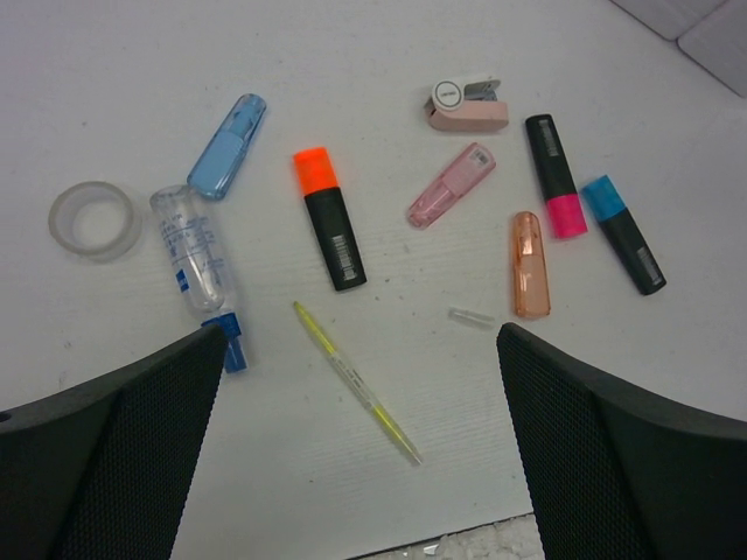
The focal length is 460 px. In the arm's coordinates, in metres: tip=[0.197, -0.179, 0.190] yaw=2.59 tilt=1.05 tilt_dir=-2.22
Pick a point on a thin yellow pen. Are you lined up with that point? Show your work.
Thin yellow pen: pixel (356, 383)
Going straight down, the gripper lands at: (321, 368)
Gap right in the image ~ 0.025 m
Gap up in the image ~ -0.010 m
Image right, in the arm's axes = (cos(yaw), sin(yaw)) = (cos(2.59), sin(2.59)) = (-0.852, 0.524)
Image up, in the arm's axes = (-sin(yaw), cos(yaw)) = (-0.524, -0.852)
Move = gap right * image right + gap up * image up = 0.025 * (-0.852, 0.524) + (-0.010) * (-0.524, -0.852) = (-0.016, 0.022) m
Target = tip + move = (0.197, -0.179) + (-0.016, 0.022) = (0.181, -0.157) m
Distance to move = sqrt((-0.016)**2 + 0.022**2) = 0.027 m
Lined up (within 0.02 m)? 0.027 >= 0.02, so no
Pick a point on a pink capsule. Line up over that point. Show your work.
Pink capsule: pixel (451, 184)
Going straight down, the gripper lands at: (321, 368)
Gap right in the image ~ 0.094 m
Gap up in the image ~ 0.140 m
Image right, in the arm's axes = (cos(yaw), sin(yaw)) = (cos(2.59), sin(2.59)) = (-0.852, 0.524)
Image up, in the arm's axes = (-sin(yaw), cos(yaw)) = (-0.524, -0.852)
Move = gap right * image right + gap up * image up = 0.094 * (-0.852, 0.524) + 0.140 * (-0.524, -0.852) = (-0.153, -0.070) m
Target = tip + move = (0.197, -0.179) + (-0.153, -0.070) = (0.044, -0.249) m
Distance to move = sqrt((-0.153)**2 + (-0.070)**2) = 0.168 m
Lined up to begin with (within 0.02 m)? 0.168 >= 0.02, so no
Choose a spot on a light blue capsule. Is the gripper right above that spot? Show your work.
Light blue capsule: pixel (228, 146)
Going straight down, the gripper lands at: (321, 368)
Gap right in the image ~ -0.071 m
Gap up in the image ~ 0.154 m
Image right, in the arm's axes = (cos(yaw), sin(yaw)) = (cos(2.59), sin(2.59)) = (-0.852, 0.524)
Image up, in the arm's axes = (-sin(yaw), cos(yaw)) = (-0.524, -0.852)
Move = gap right * image right + gap up * image up = -0.071 * (-0.852, 0.524) + 0.154 * (-0.524, -0.852) = (-0.020, -0.168) m
Target = tip + move = (0.197, -0.179) + (-0.020, -0.168) = (0.177, -0.347) m
Distance to move = sqrt((-0.020)**2 + (-0.168)**2) = 0.169 m
Lined up (within 0.02 m)? 0.169 >= 0.02, so no
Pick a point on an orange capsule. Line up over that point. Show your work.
Orange capsule: pixel (529, 263)
Going straight down, the gripper lands at: (321, 368)
Gap right in the image ~ 0.158 m
Gap up in the image ~ 0.082 m
Image right, in the arm's axes = (cos(yaw), sin(yaw)) = (cos(2.59), sin(2.59)) = (-0.852, 0.524)
Image up, in the arm's axes = (-sin(yaw), cos(yaw)) = (-0.524, -0.852)
Move = gap right * image right + gap up * image up = 0.158 * (-0.852, 0.524) + 0.082 * (-0.524, -0.852) = (-0.178, 0.013) m
Target = tip + move = (0.197, -0.179) + (-0.178, 0.013) = (0.019, -0.166) m
Distance to move = sqrt((-0.178)**2 + 0.013**2) = 0.178 m
Lined up to begin with (within 0.02 m)? 0.178 >= 0.02, so no
